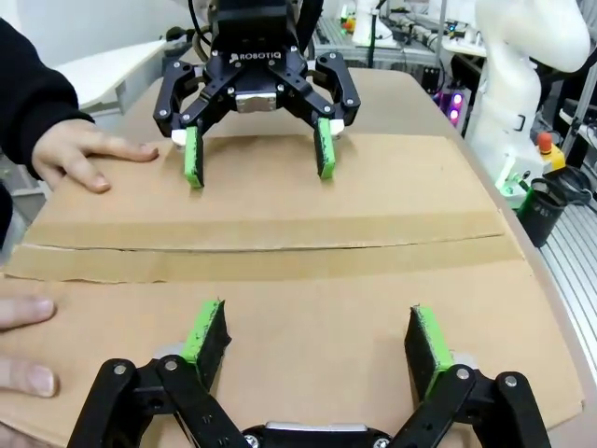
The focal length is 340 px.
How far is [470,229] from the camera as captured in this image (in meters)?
0.198

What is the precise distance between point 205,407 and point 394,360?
9.1 cm

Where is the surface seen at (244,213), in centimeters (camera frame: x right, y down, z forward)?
(-3.5, -1.0, 21.3)

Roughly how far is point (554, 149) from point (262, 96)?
75.5 cm

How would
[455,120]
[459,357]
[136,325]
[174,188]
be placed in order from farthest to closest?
1. [455,120]
2. [174,188]
3. [136,325]
4. [459,357]

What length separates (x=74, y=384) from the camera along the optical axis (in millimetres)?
126

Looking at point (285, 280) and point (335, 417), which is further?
point (285, 280)

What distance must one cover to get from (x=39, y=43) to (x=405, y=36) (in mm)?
1876

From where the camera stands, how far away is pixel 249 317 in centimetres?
15.8

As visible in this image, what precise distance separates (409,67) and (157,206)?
159.0 cm

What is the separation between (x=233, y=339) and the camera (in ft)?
0.489

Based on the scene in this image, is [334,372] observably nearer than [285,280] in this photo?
Yes

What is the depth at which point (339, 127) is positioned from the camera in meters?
0.231

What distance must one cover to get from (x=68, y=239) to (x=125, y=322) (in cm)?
9.0

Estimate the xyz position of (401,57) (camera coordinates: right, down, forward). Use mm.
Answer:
(478, -804, 1400)

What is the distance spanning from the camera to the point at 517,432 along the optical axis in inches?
2.55

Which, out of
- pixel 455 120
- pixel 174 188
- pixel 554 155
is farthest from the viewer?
pixel 455 120

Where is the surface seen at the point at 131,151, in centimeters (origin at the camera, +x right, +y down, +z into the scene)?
(-14.0, -6.4, 25.3)

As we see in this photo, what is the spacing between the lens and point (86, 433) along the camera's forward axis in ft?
0.216

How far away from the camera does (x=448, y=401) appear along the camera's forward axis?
8.2 centimetres

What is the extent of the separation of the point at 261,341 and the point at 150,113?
560 mm

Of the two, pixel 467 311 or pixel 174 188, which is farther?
pixel 174 188

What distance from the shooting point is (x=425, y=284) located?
17.0cm
